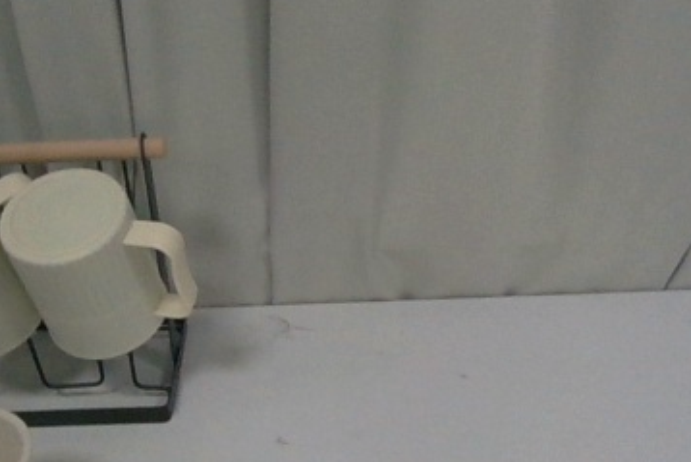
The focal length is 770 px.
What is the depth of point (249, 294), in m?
0.64
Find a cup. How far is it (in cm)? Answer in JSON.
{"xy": [78, 248], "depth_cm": 42.2}
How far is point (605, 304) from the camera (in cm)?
63.6
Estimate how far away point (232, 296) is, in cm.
64.4
